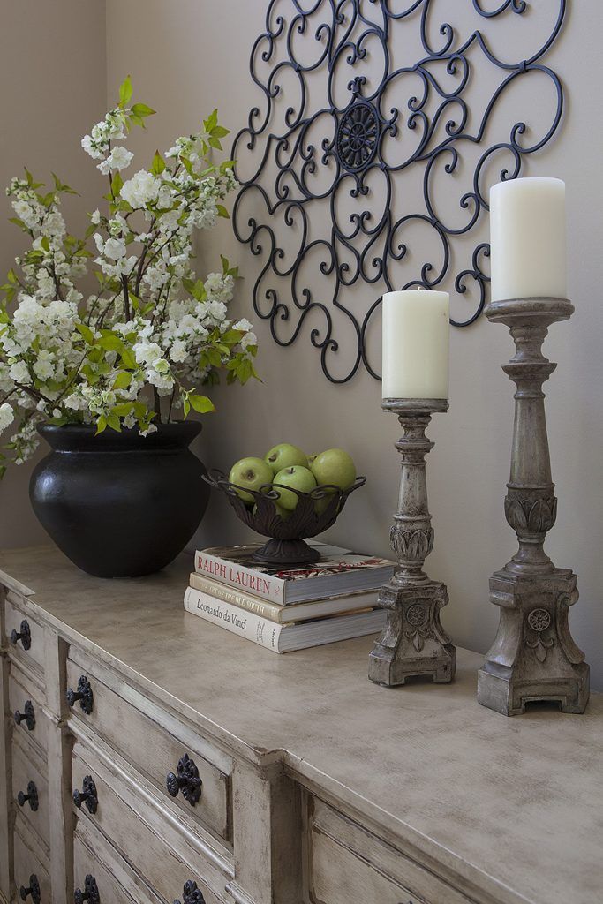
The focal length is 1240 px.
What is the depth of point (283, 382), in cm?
219.0
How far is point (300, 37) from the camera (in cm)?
205.8
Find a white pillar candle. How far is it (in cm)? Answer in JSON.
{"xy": [528, 238], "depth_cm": 142.7}
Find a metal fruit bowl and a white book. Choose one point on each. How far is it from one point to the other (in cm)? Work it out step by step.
Metal fruit bowl: at (290, 526), depth ~ 182.7 cm
White book: at (282, 632), depth ~ 169.6 cm
Gap in the image plane ~ 13.8 cm
Depth gap = 182.7 - 169.6 = 13.1 cm
Straight-line distance = sqrt(gap in the image plane**2 + depth gap**2) = sqrt(13.8**2 + 13.1**2) = 19.0 cm
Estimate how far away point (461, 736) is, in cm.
141.0
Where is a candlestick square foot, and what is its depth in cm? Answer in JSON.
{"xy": [533, 644], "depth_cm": 146.0}
